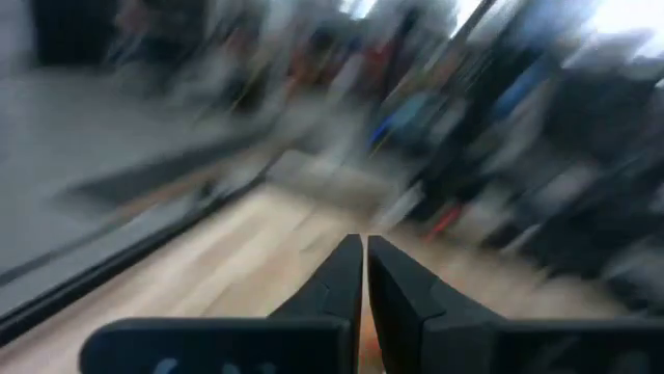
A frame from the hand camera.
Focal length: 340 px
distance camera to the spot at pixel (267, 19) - 320.7 cm
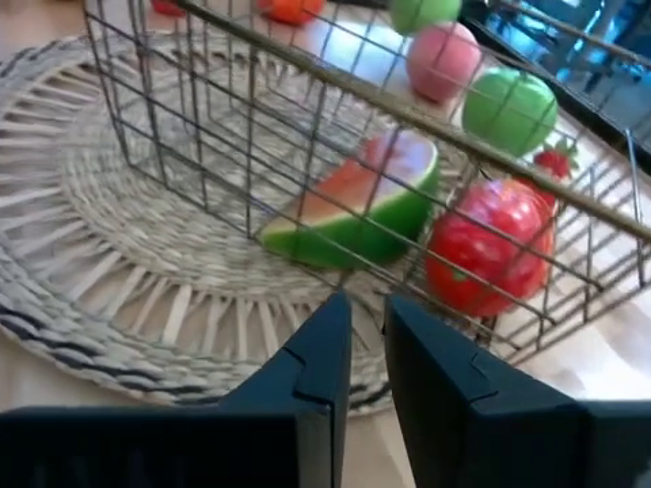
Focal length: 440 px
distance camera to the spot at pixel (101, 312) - 20.5 cm
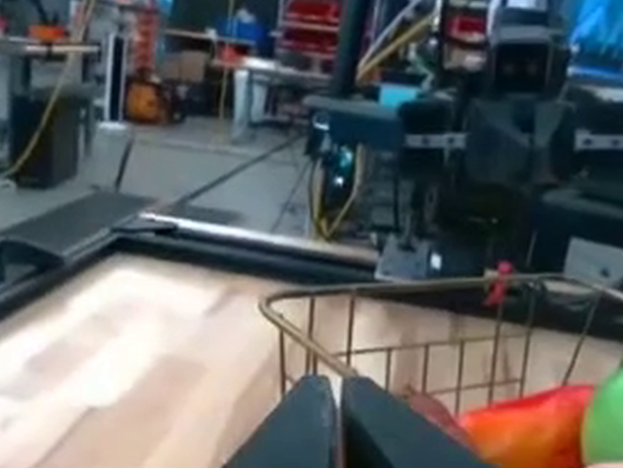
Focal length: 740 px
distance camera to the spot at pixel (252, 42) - 444.3 cm
